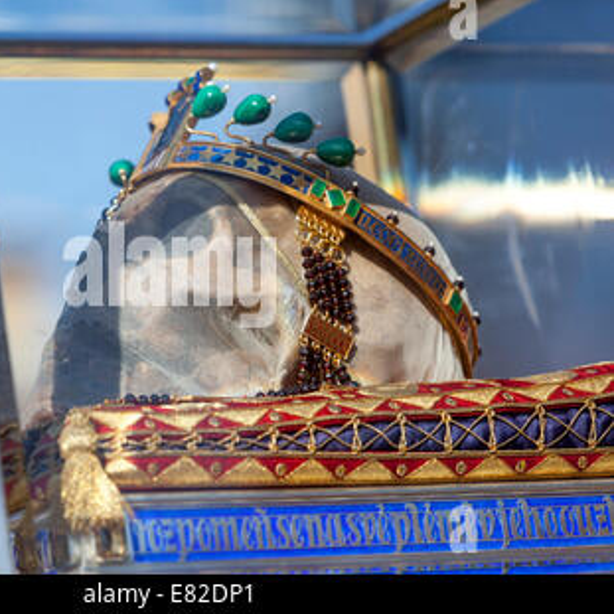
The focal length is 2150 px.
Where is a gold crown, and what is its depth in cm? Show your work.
Location: (293, 180)
Endpoints: (166, 101), (474, 314)
Size in the image = √((474 − 166)² + (314 − 101)²) = 374 px
Actual size ≈ 19.3 cm
Distance from the camera = focal length × actual size / size in the image = 2150 × 19.3 / 374 = 110.9 cm
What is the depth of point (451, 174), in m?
1.46
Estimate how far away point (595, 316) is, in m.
1.34
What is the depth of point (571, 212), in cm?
135.7
